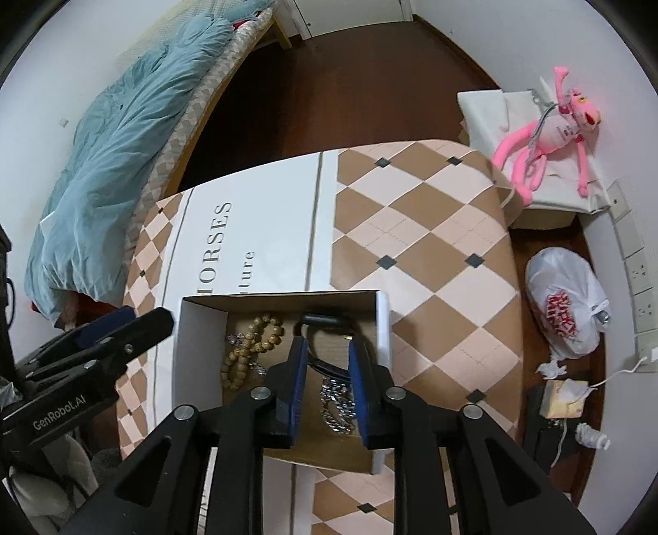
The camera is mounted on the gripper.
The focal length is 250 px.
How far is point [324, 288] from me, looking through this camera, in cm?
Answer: around 23.9 centimeters
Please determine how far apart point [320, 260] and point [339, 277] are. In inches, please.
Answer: around 1.0 inches
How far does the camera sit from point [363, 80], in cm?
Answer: around 96.4 centimeters
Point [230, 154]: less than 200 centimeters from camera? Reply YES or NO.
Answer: YES
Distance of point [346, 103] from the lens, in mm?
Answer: around 940 millimeters
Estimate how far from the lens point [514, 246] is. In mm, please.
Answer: around 569 millimeters
